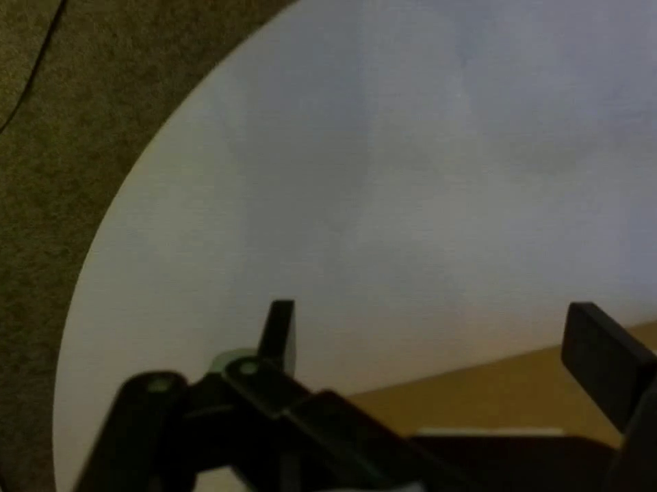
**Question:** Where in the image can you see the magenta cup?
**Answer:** not in view

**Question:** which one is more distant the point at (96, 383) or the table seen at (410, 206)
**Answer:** point at (96, 383)

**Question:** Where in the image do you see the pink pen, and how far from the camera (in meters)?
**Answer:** no pink pen in view

